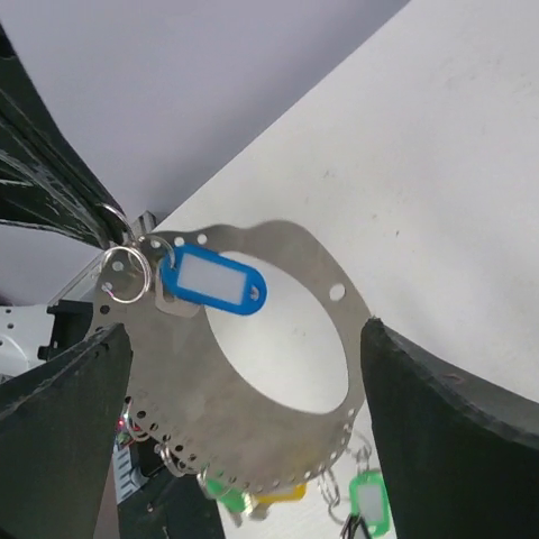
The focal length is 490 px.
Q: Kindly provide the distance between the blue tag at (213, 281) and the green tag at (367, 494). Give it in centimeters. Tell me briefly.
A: distance from the blue tag at (213, 281) to the green tag at (367, 494) is roughly 24.9cm
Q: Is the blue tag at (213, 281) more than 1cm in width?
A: Yes
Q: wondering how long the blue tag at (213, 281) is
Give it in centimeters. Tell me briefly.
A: The longest side of the blue tag at (213, 281) is approximately 4.9cm.
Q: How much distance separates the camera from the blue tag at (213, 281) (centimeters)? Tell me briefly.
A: Relative to the camera, the blue tag at (213, 281) sits at a depth of 21.2cm.
